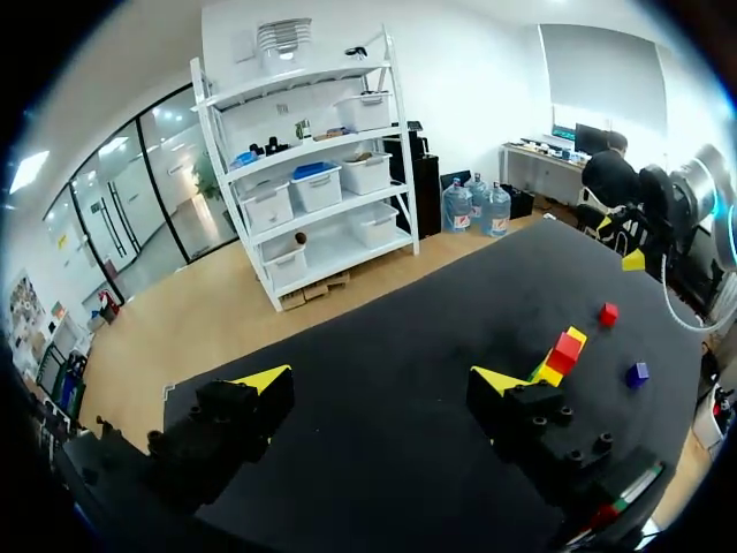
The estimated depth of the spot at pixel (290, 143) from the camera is 4.8 ft.
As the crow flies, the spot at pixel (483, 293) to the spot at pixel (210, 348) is 5.9 ft.
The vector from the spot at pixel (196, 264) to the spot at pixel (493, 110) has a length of 13.0 ft.
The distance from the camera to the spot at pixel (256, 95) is 3.5 ft.
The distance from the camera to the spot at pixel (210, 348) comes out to 4.6 ft.
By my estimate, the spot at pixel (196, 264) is 8.2 ft from the camera.
